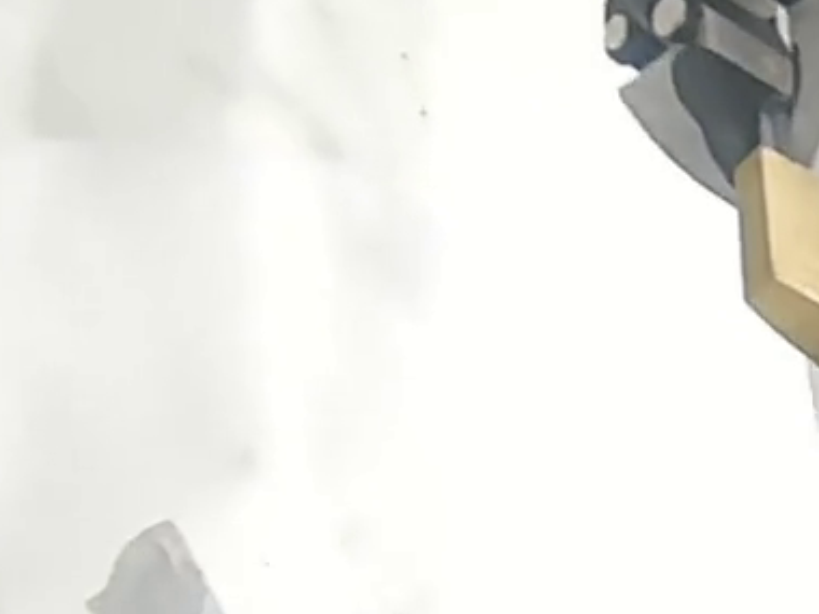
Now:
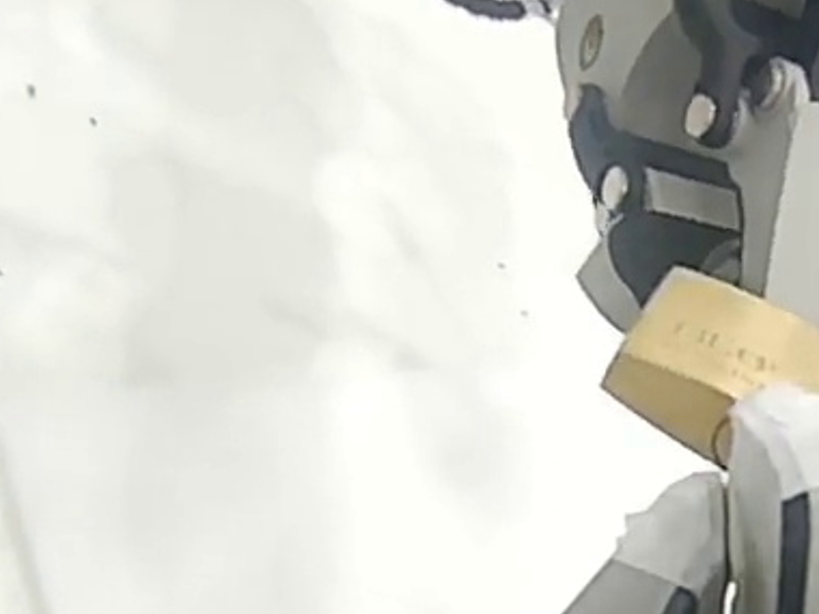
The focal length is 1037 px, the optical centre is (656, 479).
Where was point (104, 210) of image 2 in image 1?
out of view
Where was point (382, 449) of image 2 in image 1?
[289, 229]
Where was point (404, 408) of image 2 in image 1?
[312, 188]
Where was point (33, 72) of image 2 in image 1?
out of view
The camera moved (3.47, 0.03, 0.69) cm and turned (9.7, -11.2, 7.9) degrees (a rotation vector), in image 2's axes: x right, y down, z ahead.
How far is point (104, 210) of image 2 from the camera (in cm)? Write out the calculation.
In image 1: out of view, so can't triangulate
Depth by eye ≈ 31.3 cm
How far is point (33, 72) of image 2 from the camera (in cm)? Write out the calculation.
In image 1: out of view, so can't triangulate
Depth by eye ≈ 31.7 cm
